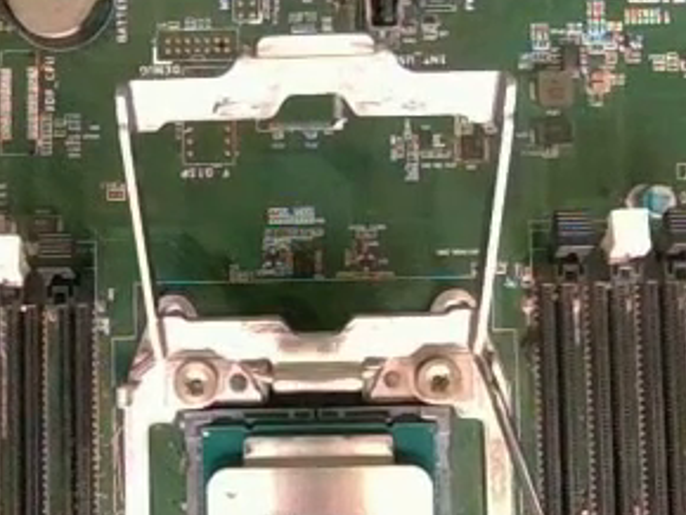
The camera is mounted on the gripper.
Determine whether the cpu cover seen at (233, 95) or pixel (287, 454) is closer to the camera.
Closer: the cpu cover seen at (233, 95)
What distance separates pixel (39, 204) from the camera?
The camera is 18.5 centimeters from pixel (39, 204).
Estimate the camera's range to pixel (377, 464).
18.1 centimeters, roughly.
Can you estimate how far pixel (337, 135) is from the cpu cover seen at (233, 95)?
Around 4.8 centimeters.
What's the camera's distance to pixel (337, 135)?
Pixel (337, 135) sits about 18.9 centimeters away.
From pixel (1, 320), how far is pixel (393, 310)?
Roughly 7.7 centimeters in a straight line.
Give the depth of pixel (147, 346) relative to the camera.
The depth is 18.0 centimeters.
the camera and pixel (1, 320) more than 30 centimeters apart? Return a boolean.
False
